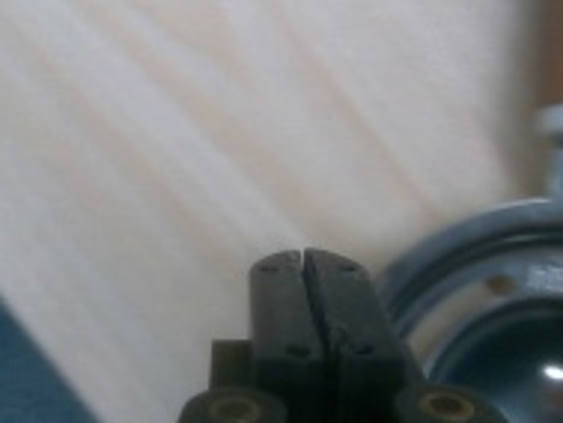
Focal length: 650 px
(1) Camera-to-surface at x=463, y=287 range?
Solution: Around 9.4 centimetres
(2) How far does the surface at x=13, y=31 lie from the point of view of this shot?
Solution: Around 12.0 centimetres
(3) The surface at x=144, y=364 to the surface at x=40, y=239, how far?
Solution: Around 3.1 centimetres
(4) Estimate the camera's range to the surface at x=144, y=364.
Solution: Around 12.1 centimetres
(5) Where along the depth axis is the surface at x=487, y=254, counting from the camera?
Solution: Around 9.4 centimetres
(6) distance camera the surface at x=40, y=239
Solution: Around 12.1 centimetres
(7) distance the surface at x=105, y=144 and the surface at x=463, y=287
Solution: Around 6.8 centimetres
